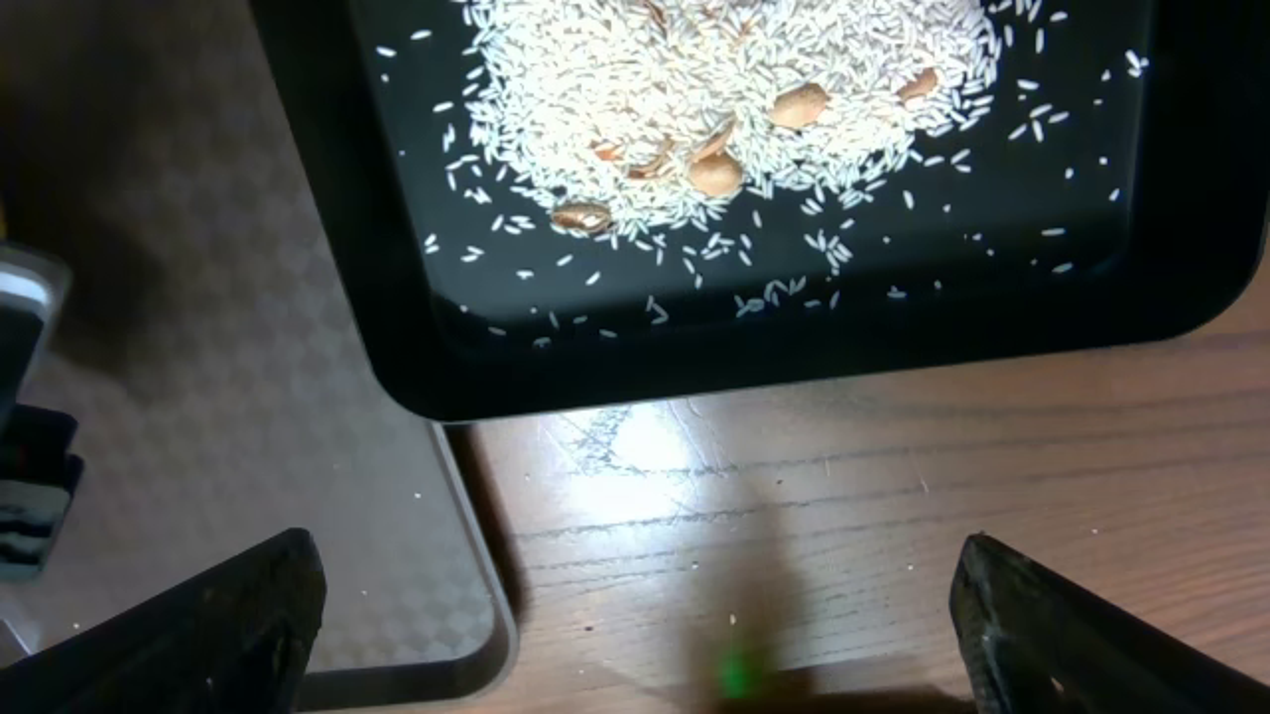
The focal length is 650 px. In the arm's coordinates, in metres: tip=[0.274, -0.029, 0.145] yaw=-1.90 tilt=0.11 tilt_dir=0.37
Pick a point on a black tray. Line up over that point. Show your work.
Black tray: at (1161, 246)
Where the gripper would land: (661, 307)
Offset right in the picture ≈ 0.162 m
Offset up in the picture ≈ 0.030 m
Picture right, in the arm's axes = (cos(yaw), sin(yaw)) = (cos(-1.90), sin(-1.90)) = (-0.323, -0.946)
Picture up, in the arm's axes = (-sin(yaw), cos(yaw)) = (0.946, -0.323)
Move = offset right × picture right + offset up × picture up = 0.162 × (-0.323, -0.946) + 0.030 × (0.946, -0.323) = (-0.024, -0.163) m
Goal = tip + move = (0.274, -0.029) + (-0.024, -0.163) = (0.250, -0.192) m
Length of the move = √((-0.024)² + (-0.163)²) = 0.165 m
Lined up before the move (within 0.02 m)? 0.165 ≥ 0.02, so no
